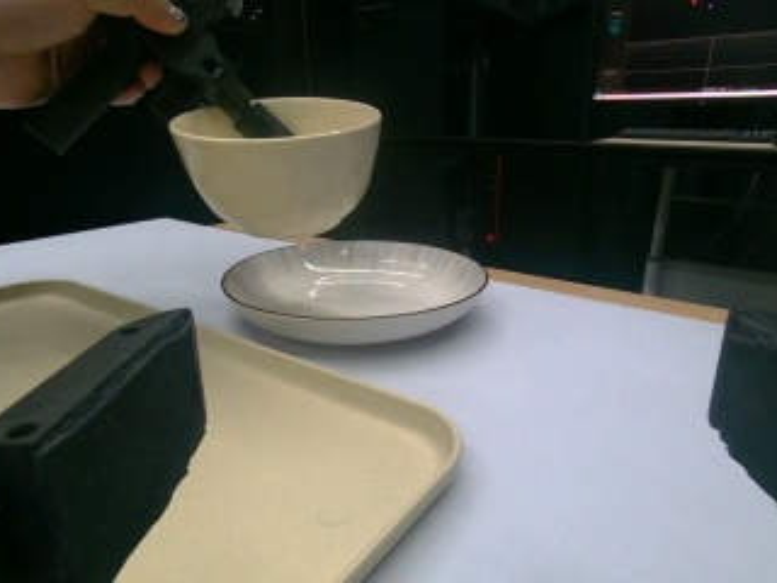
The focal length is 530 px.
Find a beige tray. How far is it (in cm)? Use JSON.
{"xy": [295, 462], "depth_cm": 21.1}
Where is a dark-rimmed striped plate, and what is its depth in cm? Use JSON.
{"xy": [355, 290], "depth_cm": 41.3}
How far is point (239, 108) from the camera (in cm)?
33.3
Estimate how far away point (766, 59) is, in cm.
143.7
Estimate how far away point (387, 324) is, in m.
0.288
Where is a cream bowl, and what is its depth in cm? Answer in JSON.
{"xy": [280, 166], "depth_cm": 27.2}
